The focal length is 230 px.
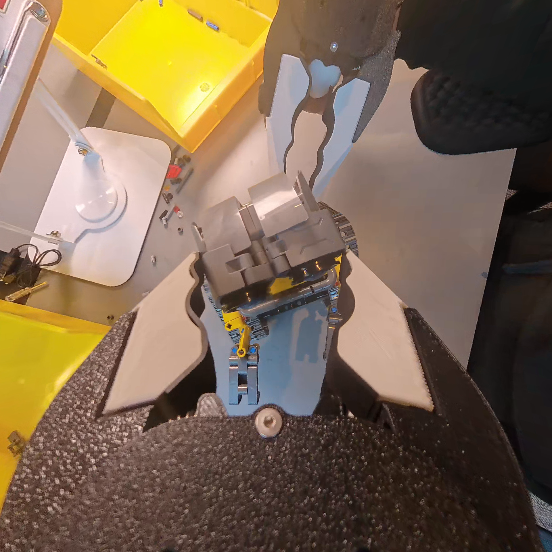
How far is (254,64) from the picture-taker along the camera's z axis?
30.3 cm

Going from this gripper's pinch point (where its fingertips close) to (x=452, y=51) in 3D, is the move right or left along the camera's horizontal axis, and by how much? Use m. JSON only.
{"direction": "right", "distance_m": 0.177}

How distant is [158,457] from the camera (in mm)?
46

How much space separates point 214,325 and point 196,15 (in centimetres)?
48.5

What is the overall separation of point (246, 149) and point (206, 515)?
1.228 ft

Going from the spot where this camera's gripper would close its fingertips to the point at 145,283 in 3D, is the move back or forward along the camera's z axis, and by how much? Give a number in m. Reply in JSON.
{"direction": "forward", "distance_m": 0.168}

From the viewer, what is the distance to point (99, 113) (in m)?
0.366

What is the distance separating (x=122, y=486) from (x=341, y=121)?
22.9 cm

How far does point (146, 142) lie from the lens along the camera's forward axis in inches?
13.70

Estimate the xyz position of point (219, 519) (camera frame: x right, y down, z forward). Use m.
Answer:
(-0.010, 0.041, 0.039)

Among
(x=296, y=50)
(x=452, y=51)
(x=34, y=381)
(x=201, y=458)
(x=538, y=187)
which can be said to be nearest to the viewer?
(x=201, y=458)

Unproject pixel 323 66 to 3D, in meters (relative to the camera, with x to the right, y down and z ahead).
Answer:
(0.038, -0.167, 0.185)

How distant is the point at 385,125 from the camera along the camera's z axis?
1.060 feet

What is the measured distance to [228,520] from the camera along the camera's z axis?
0.039 meters

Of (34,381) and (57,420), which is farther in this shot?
(34,381)

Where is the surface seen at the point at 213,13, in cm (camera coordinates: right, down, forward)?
(-9.5, -39.6, 34.9)

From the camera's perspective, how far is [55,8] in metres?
0.207

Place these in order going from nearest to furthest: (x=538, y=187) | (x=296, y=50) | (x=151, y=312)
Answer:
(x=151, y=312)
(x=296, y=50)
(x=538, y=187)

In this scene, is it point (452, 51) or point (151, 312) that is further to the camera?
point (452, 51)

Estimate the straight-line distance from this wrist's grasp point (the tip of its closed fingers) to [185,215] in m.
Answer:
0.231

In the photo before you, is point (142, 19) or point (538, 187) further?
point (142, 19)

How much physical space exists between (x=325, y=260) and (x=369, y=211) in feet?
0.729

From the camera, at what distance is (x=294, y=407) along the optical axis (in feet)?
0.925

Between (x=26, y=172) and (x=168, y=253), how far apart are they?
27.2 centimetres

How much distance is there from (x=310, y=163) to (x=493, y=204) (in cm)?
24.1

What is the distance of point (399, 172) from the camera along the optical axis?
1.025ft

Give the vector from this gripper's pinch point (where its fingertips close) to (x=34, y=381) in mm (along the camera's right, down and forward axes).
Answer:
(-324, 156, 158)
